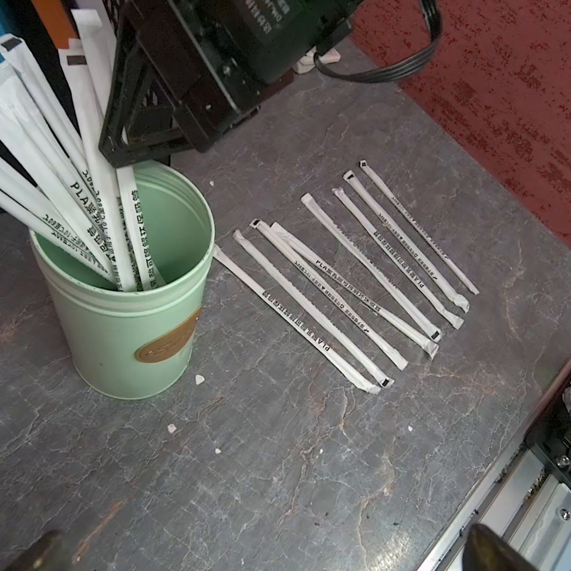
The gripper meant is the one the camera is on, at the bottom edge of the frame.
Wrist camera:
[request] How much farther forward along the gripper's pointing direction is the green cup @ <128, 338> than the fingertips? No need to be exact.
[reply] about 16 centimeters
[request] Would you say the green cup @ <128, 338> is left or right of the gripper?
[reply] left
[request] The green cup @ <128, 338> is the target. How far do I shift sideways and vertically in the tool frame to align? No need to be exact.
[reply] 9 centimeters to the left / 3 centimeters down
